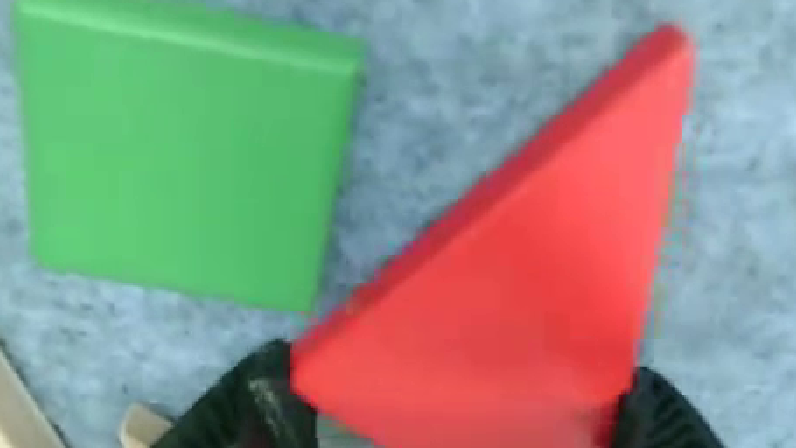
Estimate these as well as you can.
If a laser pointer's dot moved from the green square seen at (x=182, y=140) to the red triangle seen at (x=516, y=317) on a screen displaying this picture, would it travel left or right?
Right.

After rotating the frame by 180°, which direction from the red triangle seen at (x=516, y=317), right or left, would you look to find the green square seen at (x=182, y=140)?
Right.

